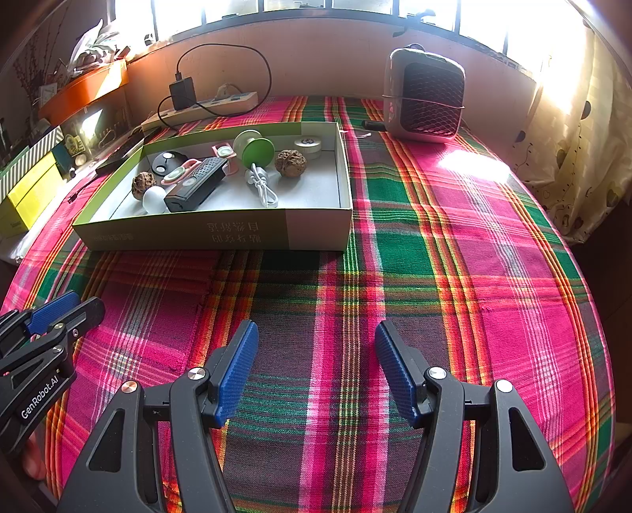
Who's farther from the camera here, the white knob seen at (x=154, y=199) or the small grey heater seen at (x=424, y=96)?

small grey heater

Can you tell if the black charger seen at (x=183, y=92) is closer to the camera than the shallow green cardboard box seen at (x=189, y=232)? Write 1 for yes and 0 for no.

0

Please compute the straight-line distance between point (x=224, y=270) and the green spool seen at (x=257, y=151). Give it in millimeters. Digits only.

123

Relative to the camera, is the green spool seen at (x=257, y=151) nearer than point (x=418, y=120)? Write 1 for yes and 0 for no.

1

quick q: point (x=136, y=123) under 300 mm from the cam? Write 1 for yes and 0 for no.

0

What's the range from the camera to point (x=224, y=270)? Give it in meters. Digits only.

0.150

